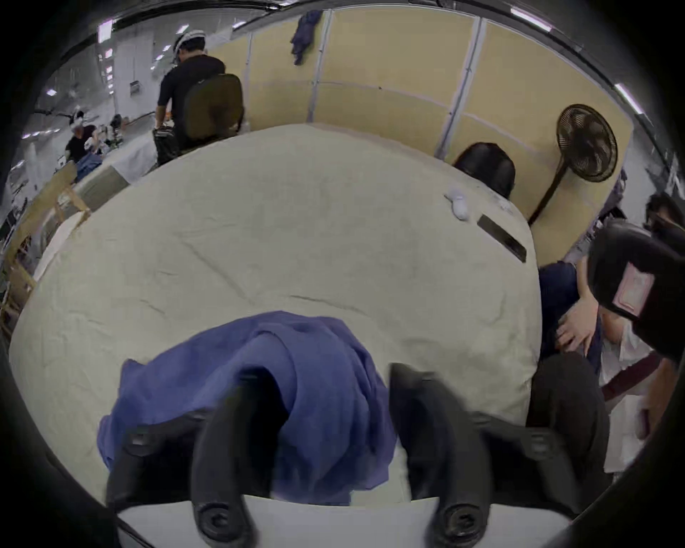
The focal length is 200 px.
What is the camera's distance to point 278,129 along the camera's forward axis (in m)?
0.746

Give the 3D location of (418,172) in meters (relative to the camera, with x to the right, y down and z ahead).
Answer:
(0.234, -0.317, 0.552)

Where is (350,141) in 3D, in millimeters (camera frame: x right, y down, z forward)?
(30, -520, 678)

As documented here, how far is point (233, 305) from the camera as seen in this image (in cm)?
21.9

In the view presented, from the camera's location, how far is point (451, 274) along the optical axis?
0.980 ft

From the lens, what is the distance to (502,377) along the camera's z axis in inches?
7.79

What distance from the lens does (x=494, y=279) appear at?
31.1cm

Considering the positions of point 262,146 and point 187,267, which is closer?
point 187,267

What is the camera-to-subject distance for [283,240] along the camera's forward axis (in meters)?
0.294

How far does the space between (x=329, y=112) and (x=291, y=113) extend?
1.307ft

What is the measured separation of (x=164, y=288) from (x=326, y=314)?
0.767 feet

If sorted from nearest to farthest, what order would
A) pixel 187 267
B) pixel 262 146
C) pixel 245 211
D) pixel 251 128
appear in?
1. pixel 187 267
2. pixel 245 211
3. pixel 262 146
4. pixel 251 128

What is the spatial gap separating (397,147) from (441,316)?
2.448 feet

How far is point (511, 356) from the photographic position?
8.56 inches

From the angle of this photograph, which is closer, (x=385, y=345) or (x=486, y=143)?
(x=385, y=345)

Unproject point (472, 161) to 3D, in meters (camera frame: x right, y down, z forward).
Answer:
(0.581, -0.508, 0.699)

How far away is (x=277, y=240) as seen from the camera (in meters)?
0.292

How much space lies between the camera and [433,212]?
41.0cm

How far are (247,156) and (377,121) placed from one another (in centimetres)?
94.0

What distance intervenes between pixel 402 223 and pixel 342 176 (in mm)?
202

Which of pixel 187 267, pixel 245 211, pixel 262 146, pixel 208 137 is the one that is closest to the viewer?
pixel 187 267

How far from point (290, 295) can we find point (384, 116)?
1272 mm

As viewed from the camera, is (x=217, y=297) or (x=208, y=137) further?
(x=208, y=137)
